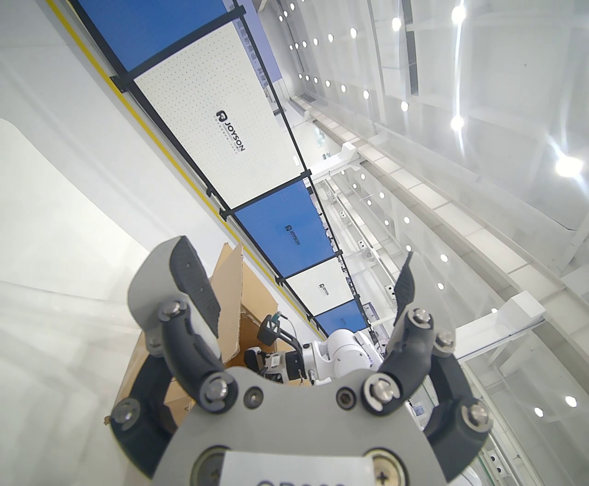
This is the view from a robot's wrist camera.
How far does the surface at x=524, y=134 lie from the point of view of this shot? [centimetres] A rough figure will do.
roughly 425 centimetres

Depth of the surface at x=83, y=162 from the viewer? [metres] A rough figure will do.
roughly 1.16 metres

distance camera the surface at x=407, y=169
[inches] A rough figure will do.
roughly 286 inches

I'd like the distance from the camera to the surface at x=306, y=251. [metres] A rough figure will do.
roughly 3.32 metres

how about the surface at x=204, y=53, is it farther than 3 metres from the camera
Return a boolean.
false

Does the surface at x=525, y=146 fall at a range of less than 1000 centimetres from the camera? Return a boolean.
true

